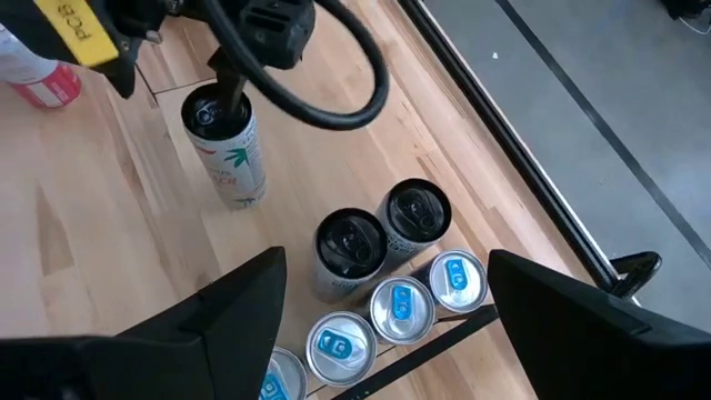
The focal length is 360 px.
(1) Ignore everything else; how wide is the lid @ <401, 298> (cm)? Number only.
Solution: 5.0
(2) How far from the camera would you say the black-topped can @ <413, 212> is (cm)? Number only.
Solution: 28.8
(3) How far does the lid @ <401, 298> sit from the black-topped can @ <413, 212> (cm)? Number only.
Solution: 6.8
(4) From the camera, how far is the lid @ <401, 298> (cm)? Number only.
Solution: 28.0
